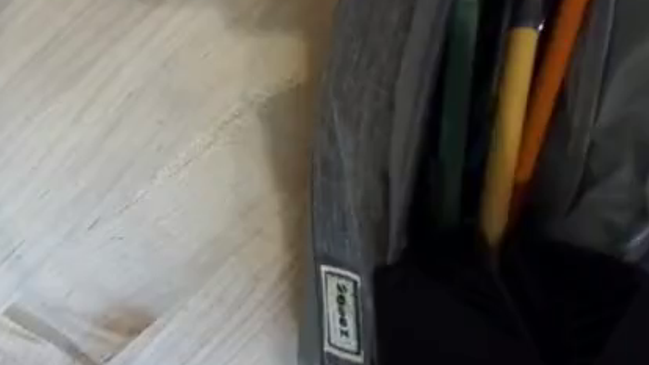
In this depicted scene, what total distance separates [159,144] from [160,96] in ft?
0.07

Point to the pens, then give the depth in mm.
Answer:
[511, 102], 205 mm

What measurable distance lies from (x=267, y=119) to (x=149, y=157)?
5.1 cm

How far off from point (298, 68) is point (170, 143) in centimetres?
6.2

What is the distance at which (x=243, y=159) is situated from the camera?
24.8 centimetres

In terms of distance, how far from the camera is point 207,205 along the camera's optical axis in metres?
0.25

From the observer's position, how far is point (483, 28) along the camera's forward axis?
0.21 m

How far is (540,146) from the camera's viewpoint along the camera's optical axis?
0.21 metres

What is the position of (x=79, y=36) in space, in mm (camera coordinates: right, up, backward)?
(-95, 56, -232)

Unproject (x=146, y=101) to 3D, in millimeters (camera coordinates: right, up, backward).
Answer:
(-72, 33, -239)

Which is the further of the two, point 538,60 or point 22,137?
point 22,137

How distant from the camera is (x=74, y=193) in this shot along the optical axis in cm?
24.2

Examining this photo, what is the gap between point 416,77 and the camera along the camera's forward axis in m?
0.19

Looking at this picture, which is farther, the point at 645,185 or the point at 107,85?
the point at 107,85

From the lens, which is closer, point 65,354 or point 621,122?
point 621,122

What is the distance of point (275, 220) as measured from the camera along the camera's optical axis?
0.834 ft

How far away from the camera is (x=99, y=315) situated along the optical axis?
252 mm

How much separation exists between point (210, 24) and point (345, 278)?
0.377 ft
